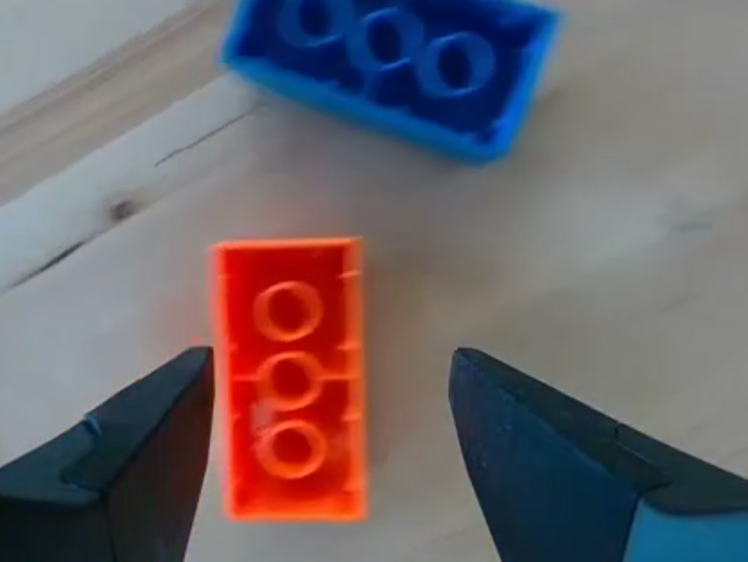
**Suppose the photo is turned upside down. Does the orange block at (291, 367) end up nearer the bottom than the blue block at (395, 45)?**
no

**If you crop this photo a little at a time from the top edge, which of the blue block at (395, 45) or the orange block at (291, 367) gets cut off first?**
the blue block

